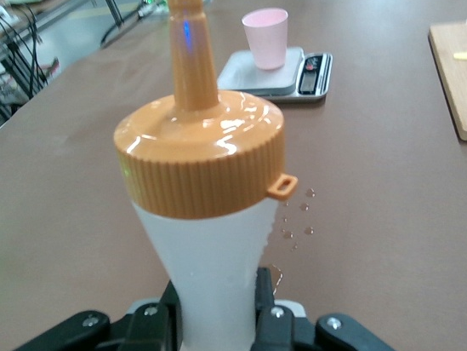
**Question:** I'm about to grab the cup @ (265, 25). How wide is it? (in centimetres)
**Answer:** The real width of the cup @ (265, 25) is roughly 6.7 centimetres.

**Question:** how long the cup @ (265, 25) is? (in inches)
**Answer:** The longest measurement of the cup @ (265, 25) is around 4.0 inches.

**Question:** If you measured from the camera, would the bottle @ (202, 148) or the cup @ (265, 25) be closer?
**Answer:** Comparing how far the bottle @ (202, 148) and the cup @ (265, 25) are from the camera, the nearer is the bottle.

